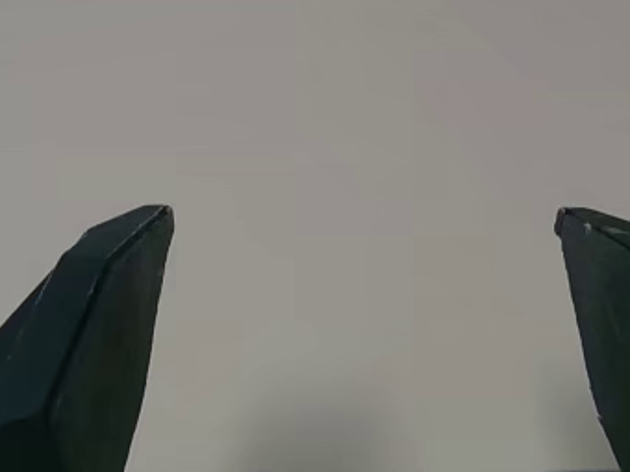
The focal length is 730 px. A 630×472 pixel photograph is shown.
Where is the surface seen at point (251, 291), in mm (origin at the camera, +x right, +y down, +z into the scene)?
(-19, 16, 219)

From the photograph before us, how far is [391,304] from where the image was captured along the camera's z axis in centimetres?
21.4

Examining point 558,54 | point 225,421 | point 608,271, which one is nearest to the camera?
point 608,271

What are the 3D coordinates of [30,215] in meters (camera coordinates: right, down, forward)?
(-0.098, -0.007, 0.249)

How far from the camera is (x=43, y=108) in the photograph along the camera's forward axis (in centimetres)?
30.6

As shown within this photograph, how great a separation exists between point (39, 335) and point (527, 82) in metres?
0.265

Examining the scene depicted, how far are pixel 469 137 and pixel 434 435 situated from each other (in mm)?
133

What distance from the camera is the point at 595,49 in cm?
32.5

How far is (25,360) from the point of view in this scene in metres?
0.081

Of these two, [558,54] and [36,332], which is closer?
[36,332]

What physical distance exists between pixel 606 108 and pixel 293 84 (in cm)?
12.8

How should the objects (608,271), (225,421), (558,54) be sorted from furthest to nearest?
1. (558,54)
2. (225,421)
3. (608,271)

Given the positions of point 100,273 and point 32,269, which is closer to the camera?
point 100,273

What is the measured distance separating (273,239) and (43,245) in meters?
0.076

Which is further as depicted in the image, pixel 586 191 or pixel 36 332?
pixel 586 191

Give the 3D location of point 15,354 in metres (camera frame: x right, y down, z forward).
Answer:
(-0.033, 0.013, 0.082)

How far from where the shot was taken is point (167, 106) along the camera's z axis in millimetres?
302

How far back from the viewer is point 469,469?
0.571 ft

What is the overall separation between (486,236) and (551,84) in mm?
104

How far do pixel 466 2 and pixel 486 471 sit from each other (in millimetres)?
259

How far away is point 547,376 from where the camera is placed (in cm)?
19.4

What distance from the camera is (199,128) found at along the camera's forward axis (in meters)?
0.289

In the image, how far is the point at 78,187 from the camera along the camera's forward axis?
26.1 centimetres
